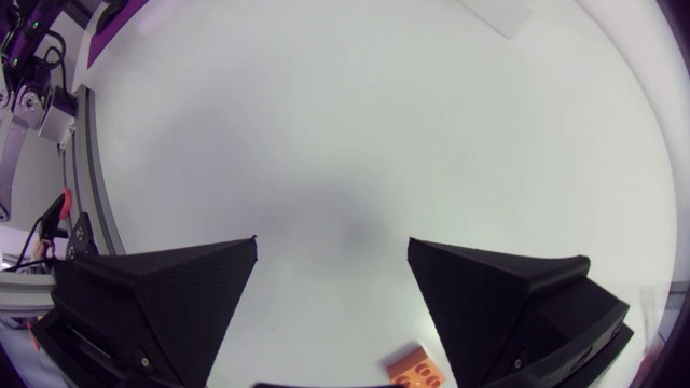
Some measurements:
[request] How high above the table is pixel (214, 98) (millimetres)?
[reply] Approximately 0 mm.
